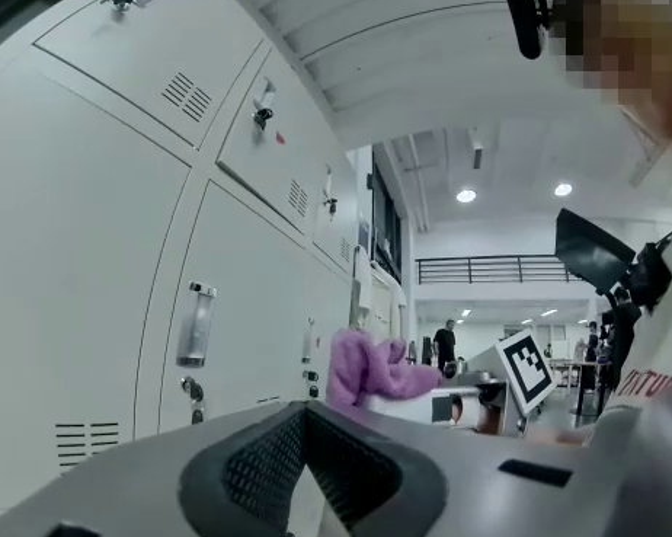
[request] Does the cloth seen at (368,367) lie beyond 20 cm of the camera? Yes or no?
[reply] No
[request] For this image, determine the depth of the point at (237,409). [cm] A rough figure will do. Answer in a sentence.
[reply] By my estimate, the point at (237,409) is 28 cm from the camera.
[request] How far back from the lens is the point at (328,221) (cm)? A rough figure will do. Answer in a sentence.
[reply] The photo places the point at (328,221) at a depth of 63 cm.
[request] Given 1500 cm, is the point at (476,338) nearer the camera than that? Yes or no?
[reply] Yes
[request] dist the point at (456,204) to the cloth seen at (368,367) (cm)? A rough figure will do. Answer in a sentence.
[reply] Measured in 3D, the distance from the point at (456,204) to the cloth seen at (368,367) is 726 cm.
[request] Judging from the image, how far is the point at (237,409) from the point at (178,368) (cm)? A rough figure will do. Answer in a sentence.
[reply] The actual distance between the point at (237,409) and the point at (178,368) is close to 13 cm.
